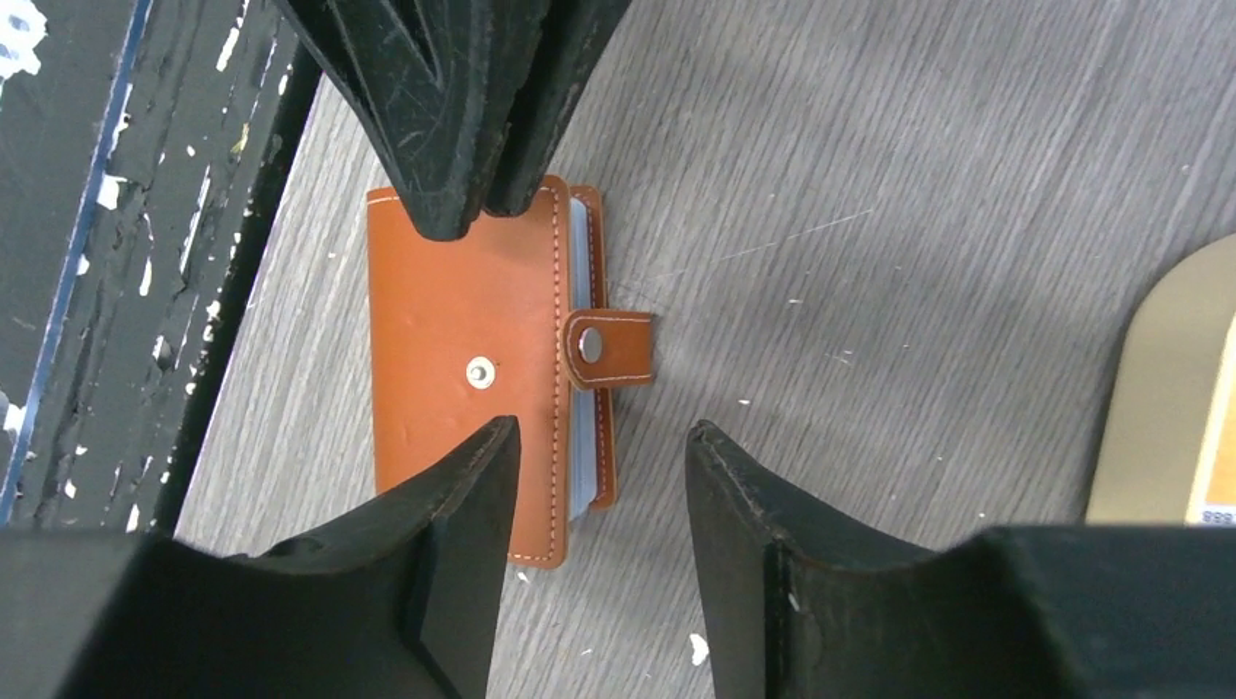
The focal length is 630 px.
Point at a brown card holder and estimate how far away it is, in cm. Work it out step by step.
Location: (478, 324)
Opposite edges: (374, 377), (650, 369)
Apparent size = √((650 - 374)² + (377 - 369)²) = 276 px
Physical size ≈ 8.2 cm
Depth = focal length · physical size / apparent size = 630 · 8.2 / 276 = 18.7 cm
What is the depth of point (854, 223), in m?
0.188
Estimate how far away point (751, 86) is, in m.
0.190
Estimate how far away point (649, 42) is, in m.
0.194
